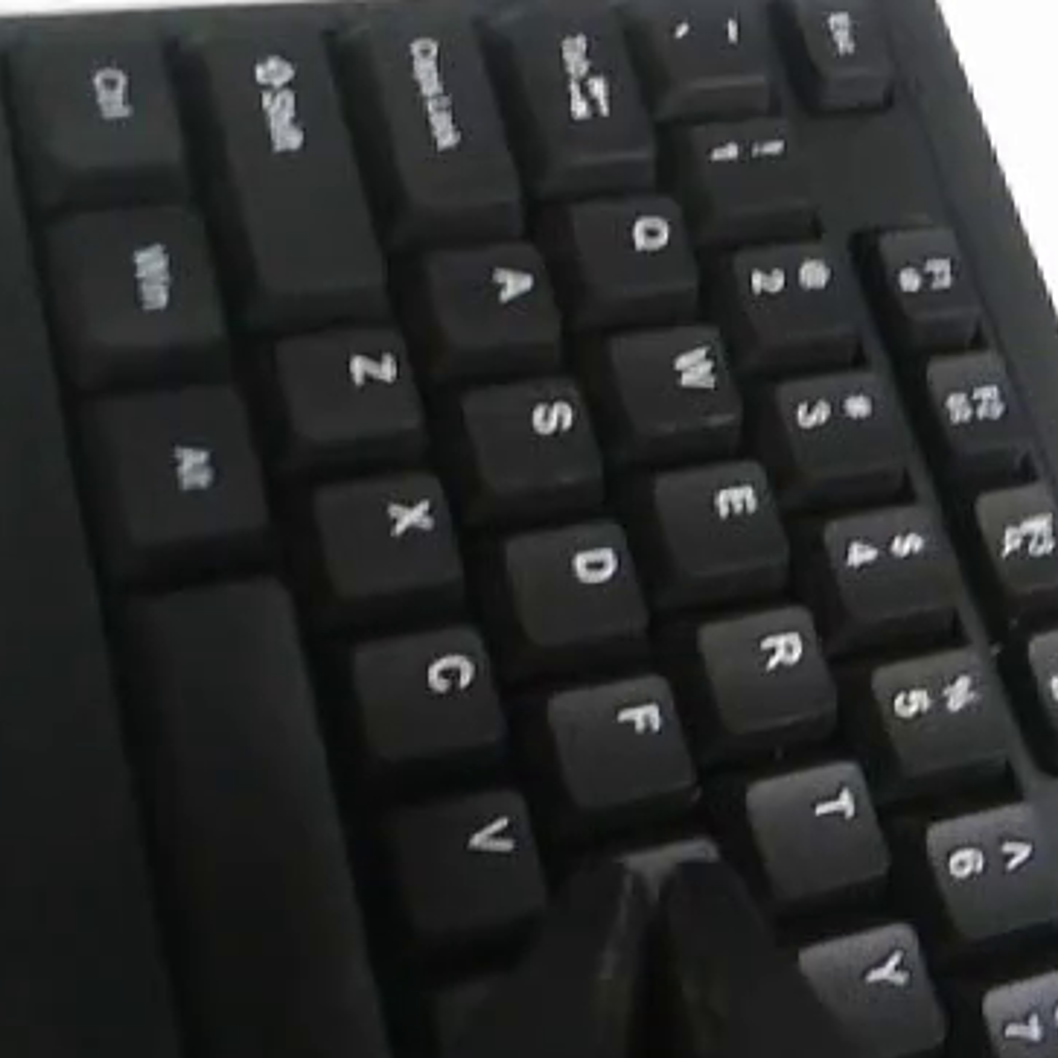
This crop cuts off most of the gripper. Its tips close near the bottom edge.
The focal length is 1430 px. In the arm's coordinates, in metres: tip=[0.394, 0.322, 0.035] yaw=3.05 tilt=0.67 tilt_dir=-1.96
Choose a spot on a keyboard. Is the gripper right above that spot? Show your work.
Keyboard: pixel (491, 450)
Spot straight below the gripper: (579, 1044)
Gap right in the picture: about -0.012 m
Gap up in the picture: about 0.065 m
Picture right, in the arm's axes = (cos(yaw), sin(yaw)) = (cos(3.05), sin(3.05)) = (-0.996, 0.091)
Picture up, in the arm's axes = (-sin(yaw), cos(yaw)) = (-0.091, -0.996)
Move = gap right * picture right + gap up * picture up = -0.012 * (-0.996, 0.091) + 0.065 * (-0.091, -0.996) = (0.006, -0.066) m
New position = tip + move = (0.394, 0.322) + (0.006, -0.066) = (0.400, 0.256) m
Length of the move = sqrt(0.006^2 + (-0.066)^2) = 0.066 m
Lined up (within 0.02 m)? 0.066 >= 0.02, so no
